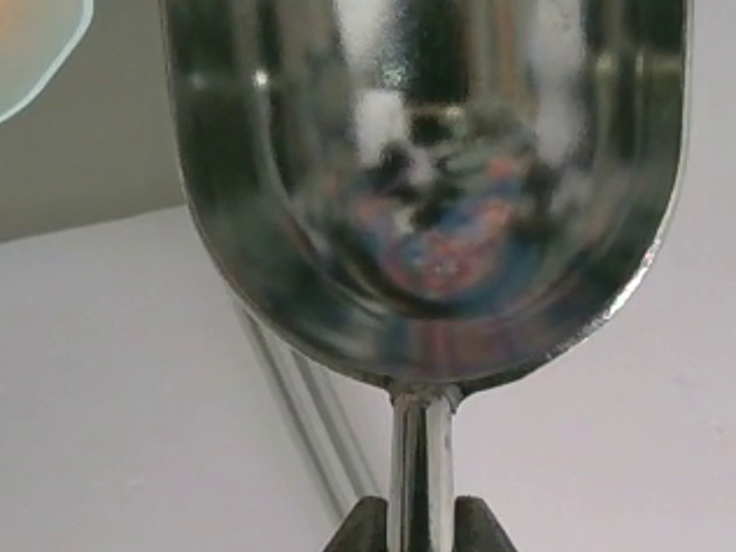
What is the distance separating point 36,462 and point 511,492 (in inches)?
11.56

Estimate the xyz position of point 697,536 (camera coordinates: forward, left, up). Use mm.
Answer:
(480, -183, -144)

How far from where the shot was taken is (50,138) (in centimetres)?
43.3

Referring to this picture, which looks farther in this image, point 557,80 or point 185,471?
point 185,471

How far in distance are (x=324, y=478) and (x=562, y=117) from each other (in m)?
0.59

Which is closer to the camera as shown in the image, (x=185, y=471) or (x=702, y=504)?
(x=702, y=504)

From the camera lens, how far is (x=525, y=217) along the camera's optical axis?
0.340 ft

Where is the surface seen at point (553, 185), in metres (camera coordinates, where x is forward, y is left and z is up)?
(0.103, -0.021, 0.010)

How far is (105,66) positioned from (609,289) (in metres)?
0.33

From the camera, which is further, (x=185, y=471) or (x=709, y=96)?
(x=185, y=471)

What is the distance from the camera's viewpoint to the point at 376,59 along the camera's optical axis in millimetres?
100

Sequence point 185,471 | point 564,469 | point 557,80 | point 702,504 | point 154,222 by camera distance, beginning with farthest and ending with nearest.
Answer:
point 154,222
point 185,471
point 564,469
point 702,504
point 557,80

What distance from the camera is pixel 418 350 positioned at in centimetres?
10.6

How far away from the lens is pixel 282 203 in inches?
4.09

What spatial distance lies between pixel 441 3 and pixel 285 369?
0.59 metres

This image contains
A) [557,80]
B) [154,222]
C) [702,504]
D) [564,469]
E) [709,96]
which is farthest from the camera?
[154,222]

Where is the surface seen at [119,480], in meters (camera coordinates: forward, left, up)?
(0.582, 0.157, -0.131)

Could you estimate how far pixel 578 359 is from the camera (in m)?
0.52

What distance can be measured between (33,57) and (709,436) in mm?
363

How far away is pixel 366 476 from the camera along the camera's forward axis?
0.67 metres

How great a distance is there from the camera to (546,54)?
0.325ft

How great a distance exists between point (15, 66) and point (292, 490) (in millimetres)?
427

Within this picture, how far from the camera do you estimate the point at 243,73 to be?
10.1 centimetres
